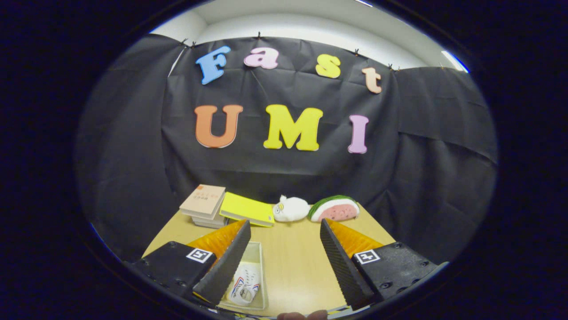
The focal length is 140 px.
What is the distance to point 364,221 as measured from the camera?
0.671 metres

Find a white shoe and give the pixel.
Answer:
[243,286]

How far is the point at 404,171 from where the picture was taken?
2.747 ft

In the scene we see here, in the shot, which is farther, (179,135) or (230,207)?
(179,135)

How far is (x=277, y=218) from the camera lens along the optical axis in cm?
67.2

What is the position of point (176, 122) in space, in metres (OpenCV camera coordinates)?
(-0.782, -0.325, 0.735)

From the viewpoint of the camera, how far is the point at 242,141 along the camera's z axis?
0.831 metres

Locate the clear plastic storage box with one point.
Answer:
(257,266)

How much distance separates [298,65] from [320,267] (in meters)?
1.226

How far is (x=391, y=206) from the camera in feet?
2.999

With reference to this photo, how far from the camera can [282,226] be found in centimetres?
63.5

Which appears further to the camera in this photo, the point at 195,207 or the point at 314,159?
the point at 314,159

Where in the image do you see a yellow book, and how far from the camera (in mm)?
(246, 209), 621 mm

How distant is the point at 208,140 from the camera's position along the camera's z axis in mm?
804

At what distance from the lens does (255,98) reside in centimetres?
76.9

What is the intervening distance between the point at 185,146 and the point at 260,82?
69.2cm

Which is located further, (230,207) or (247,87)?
(247,87)

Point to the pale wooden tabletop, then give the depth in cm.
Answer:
(292,266), 38.8 cm

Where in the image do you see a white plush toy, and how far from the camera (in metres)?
(291, 209), 0.678 metres

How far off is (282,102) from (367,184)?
93.0 cm

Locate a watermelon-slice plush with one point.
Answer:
(335,209)

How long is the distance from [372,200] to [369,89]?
1.036 metres

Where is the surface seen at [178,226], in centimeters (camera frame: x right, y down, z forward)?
(-53.8, 35.4, 46.8)
